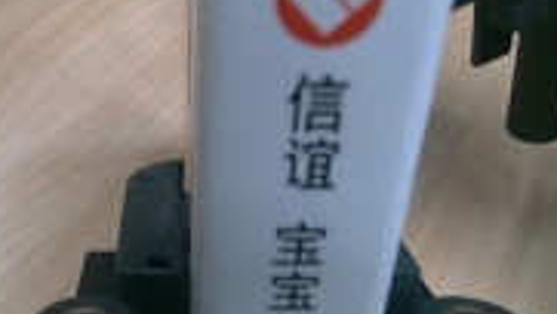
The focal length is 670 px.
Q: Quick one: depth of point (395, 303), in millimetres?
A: Estimated at 85 millimetres.
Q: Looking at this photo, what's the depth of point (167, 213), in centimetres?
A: The depth is 9.6 centimetres.
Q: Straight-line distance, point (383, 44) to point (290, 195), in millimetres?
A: I get 16 millimetres.
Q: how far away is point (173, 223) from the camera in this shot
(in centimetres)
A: Maybe 9.4 centimetres.
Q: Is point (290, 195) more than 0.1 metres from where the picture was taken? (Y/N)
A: N.
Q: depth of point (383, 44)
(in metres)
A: I'd say 0.056 metres.
